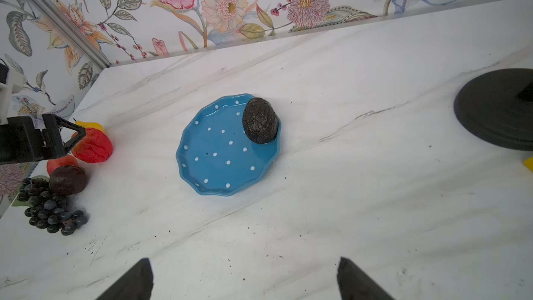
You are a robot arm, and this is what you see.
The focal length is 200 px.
- Quick check: is the dark brown fruit at x=260, y=117 within 0.97 centimetres of the gripper's aim line?
- nope
- Hey, if I nudge the gripper 10 centimetres forward, are the fingertips going to end up past the dark brown fruit at x=260, y=117?
- nope
- Which side of the jaws is the blue polka-dot fruit bowl at x=224, y=163 on in the picture, left or right?
- left
- Vertically in the image, from the dark brown fruit at x=260, y=117 to the blue polka-dot fruit bowl at x=224, y=163: up or down?
- down
